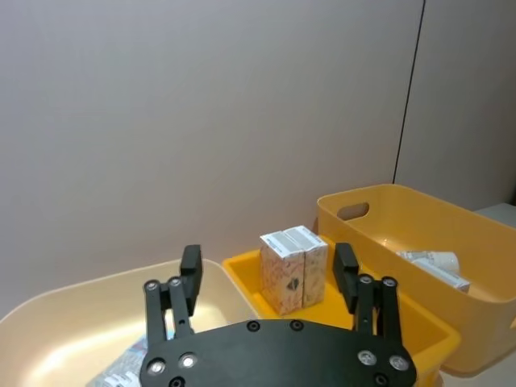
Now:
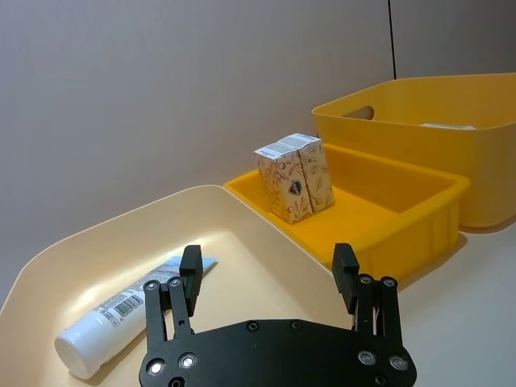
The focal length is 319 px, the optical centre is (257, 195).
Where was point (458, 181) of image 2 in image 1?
[450, 335]
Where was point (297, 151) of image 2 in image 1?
[304, 253]
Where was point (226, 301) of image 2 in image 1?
out of view
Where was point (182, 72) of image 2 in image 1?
[209, 144]
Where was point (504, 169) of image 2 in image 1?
[489, 332]
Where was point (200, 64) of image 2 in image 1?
[227, 140]
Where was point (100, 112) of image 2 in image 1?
[118, 167]
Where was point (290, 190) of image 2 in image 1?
[288, 286]
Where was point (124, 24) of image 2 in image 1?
[167, 91]
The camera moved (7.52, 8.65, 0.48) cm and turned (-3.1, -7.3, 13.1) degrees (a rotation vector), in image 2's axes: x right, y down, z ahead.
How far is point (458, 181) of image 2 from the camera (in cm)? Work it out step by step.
Same point in image 1: (450, 335)
Lens distortion: small
With the camera's turn undone = (450, 335) rotated by (3.1, 7.3, -13.1) degrees = (534, 272)
Disparity in y = 272 − 181 = 91 px
Pixels from centre = 272 − 195 = 77 px
Depth = (focal length × move down − pixels from centre × move ahead) ÷ disparity = (319 × 8.65 − 77 × 0.48) ÷ 91 = (2759.35 − 36.96) ÷ 91 = 2722.39 ÷ 91 = 29.9 cm
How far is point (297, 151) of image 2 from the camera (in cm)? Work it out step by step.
Same point in image 1: (304, 253)
Lens distortion: small
With the camera's turn undone = (304, 253) rotated by (3.1, 7.3, -13.1) degrees = (356, 220)
Disparity in y = 220 − 151 = 69 px
Pixels from centre = 220 − 195 = 25 px
Depth = (focal length × move down − pixels from centre × move ahead) ÷ disparity = (319 × 8.65 − 25 × 0.48) ÷ 69 = (2759.35 − 12) ÷ 69 = 2747.35 ÷ 69 = 39.8 cm
